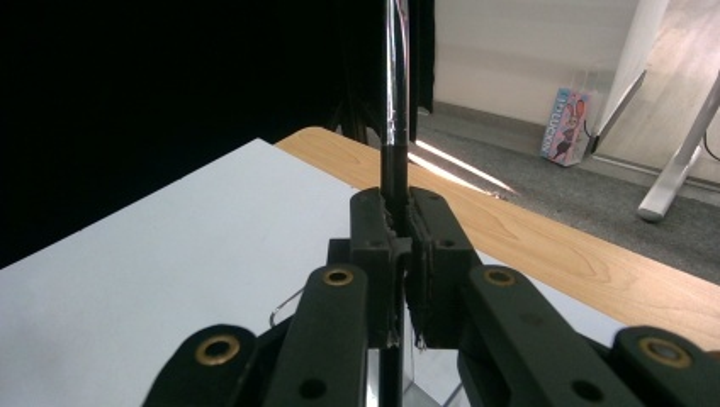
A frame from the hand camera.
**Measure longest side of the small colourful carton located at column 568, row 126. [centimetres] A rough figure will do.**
~28 cm

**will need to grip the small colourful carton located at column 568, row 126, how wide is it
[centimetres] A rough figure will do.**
~16 cm

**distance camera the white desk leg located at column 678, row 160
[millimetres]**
~1309 mm

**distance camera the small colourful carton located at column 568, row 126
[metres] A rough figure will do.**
~1.36 m

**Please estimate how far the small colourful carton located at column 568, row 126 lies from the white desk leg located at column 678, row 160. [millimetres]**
~394 mm

